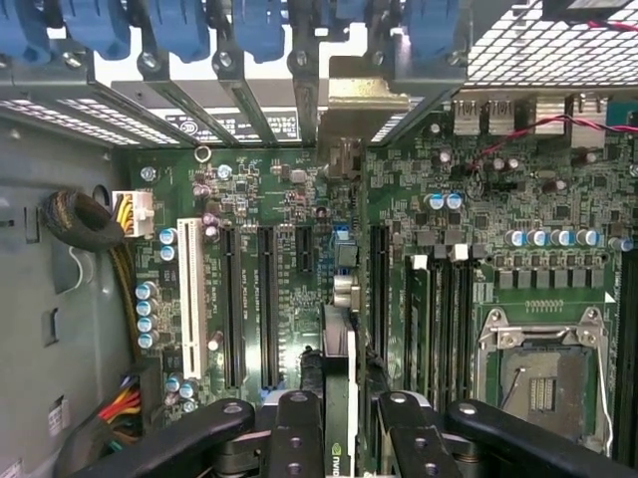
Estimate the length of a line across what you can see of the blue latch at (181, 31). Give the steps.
Real size ≈ 1.3 cm
Opposite edges: (154, 31), (208, 31)
Size in the image = 208 - 154 = 54 px
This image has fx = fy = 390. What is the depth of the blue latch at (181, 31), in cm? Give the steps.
Depth = focal length * real size / size in the image = 390 * 1.3 / 54 = 9.4 cm
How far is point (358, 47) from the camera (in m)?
0.104
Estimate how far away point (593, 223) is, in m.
0.219
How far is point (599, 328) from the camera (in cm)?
22.0
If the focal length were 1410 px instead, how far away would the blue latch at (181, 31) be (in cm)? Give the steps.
Depth = focal length * real size / size in the image = 1410 * 1.3 / 54 = 33.9 cm
